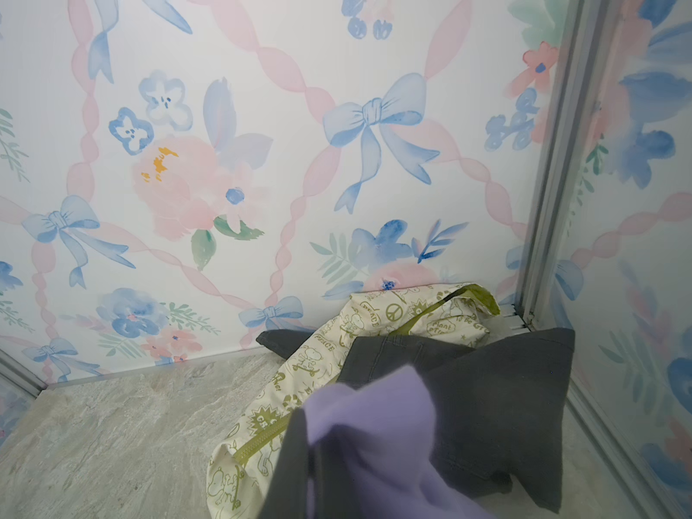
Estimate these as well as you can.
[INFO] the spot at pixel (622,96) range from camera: 37.0 cm
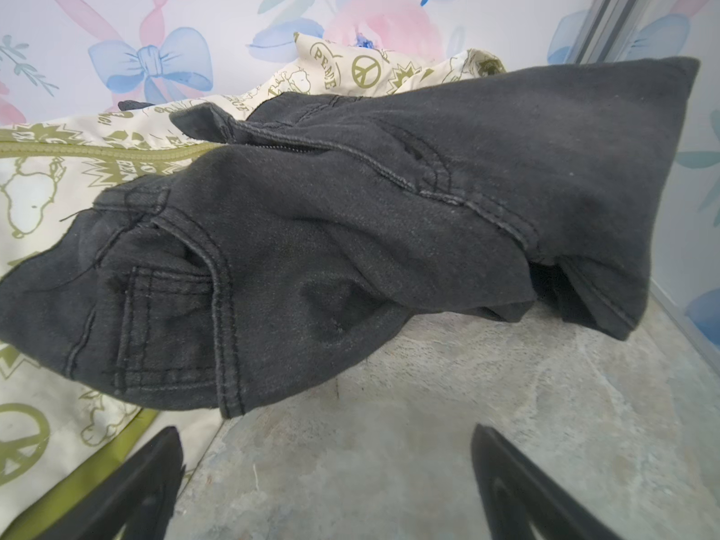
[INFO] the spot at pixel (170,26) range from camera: 32.0 cm
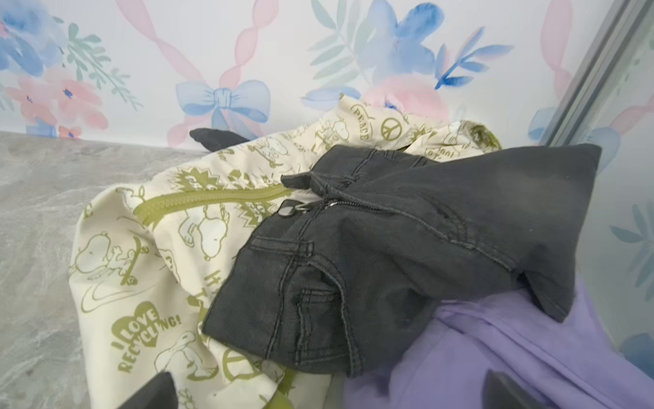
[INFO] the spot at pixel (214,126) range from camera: 51.9 cm
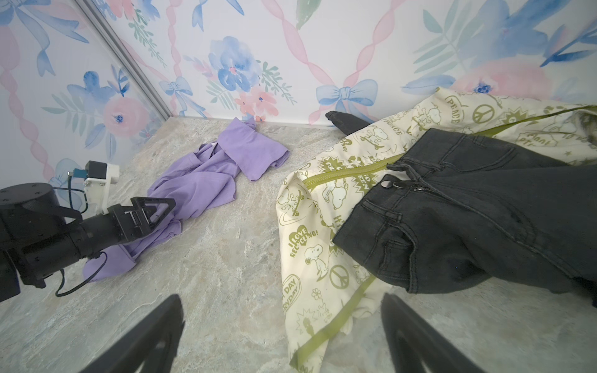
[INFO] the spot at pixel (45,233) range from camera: 28.7 cm
